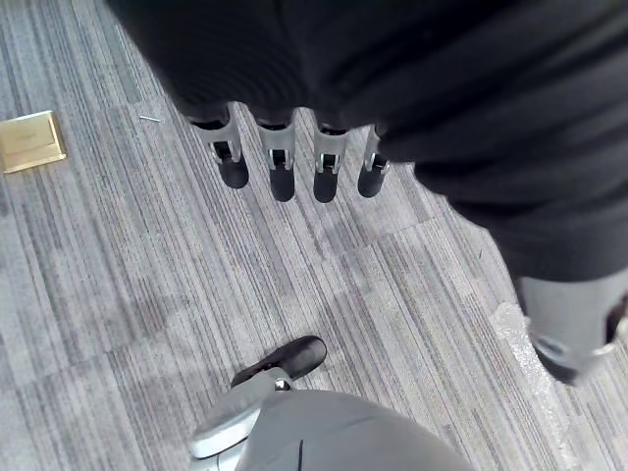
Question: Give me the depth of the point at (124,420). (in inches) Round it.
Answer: That's 22 in.

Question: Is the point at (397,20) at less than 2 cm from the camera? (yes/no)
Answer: No.

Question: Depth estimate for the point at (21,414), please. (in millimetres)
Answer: Maybe 536 mm.

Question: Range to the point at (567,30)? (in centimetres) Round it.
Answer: About 4 cm.

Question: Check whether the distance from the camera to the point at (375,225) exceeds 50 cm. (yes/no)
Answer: Yes.

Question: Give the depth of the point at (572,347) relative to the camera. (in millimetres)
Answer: Maybe 81 mm.

